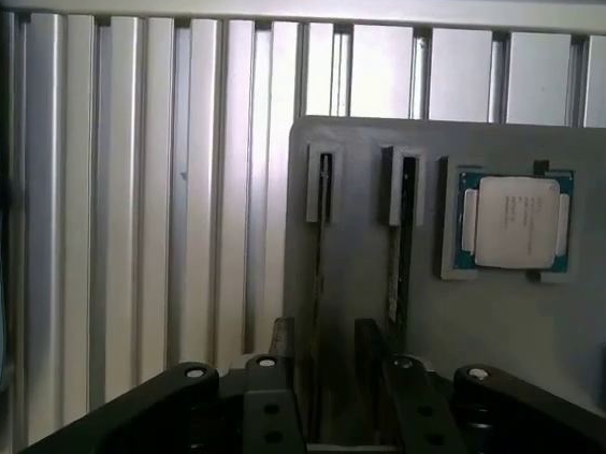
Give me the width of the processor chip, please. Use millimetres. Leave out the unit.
52
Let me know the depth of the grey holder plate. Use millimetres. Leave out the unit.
206
